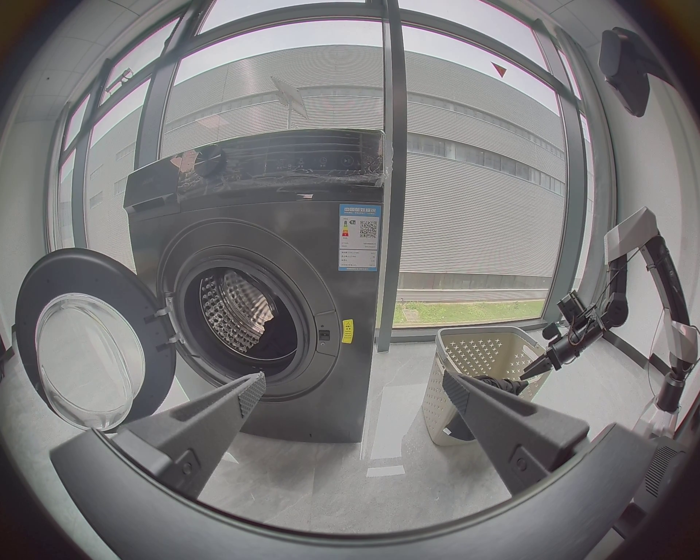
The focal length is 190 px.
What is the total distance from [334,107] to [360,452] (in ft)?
4.818

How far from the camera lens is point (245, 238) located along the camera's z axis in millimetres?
308

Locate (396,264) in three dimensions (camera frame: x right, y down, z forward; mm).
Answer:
(220, -71, 865)

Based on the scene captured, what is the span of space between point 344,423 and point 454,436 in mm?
313

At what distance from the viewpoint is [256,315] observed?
620 mm

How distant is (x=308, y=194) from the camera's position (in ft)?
0.920

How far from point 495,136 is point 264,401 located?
5.300 feet

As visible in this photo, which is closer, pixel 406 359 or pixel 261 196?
pixel 261 196

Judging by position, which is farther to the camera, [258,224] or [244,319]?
[244,319]

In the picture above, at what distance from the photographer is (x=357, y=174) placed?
267mm

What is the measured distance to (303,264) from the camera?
0.323 m

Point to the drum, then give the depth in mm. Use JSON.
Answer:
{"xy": [241, 321], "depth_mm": 591}

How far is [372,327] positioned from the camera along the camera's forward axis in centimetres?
36.3

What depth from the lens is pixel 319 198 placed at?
284 mm

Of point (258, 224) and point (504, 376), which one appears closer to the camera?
point (258, 224)

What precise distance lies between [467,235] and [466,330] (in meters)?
0.613

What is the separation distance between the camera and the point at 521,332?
21.54 inches

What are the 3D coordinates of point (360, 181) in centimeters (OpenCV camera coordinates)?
(1.6, -15.2, 27.2)
